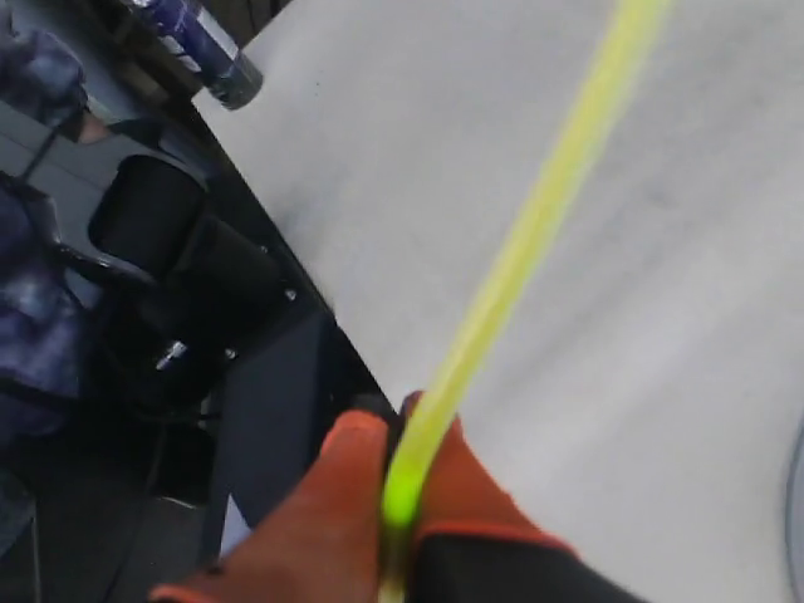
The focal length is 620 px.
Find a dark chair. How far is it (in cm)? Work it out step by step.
Position in the image: (165, 263)
Endpoints: (112, 185), (249, 330)
Apparent size = sqrt((249 - 112)^2 + (330 - 185)^2) = 199 px
Real size: about 15.8 cm
Depth = focal length * real size / apparent size = 620 * 15.8 / 199 = 49.2 cm
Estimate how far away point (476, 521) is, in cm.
7.4
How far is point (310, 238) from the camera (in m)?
0.592
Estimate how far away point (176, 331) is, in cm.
49.8
